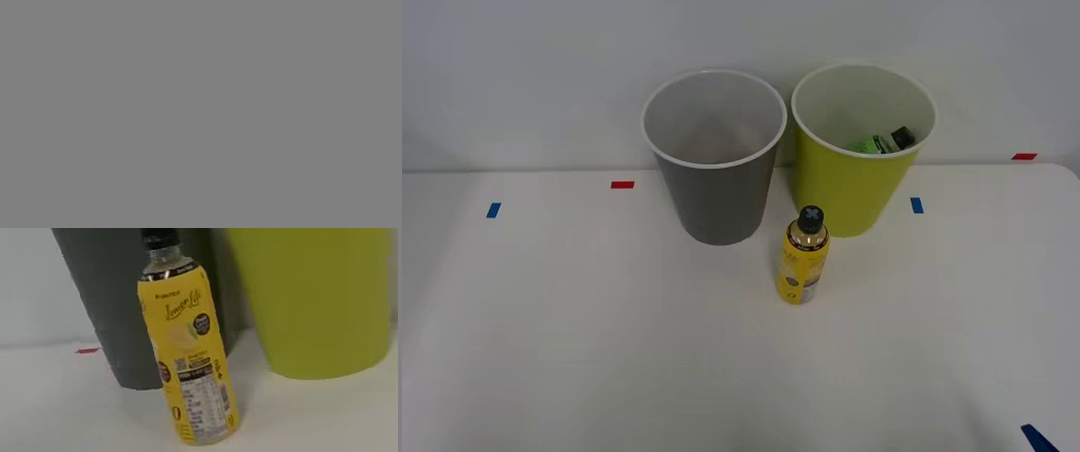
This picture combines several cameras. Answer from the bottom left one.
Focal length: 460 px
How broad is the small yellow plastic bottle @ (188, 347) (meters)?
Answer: 0.060 m
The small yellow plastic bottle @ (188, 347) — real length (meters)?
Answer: 0.187 m
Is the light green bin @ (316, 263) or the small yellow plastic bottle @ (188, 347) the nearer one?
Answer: The small yellow plastic bottle
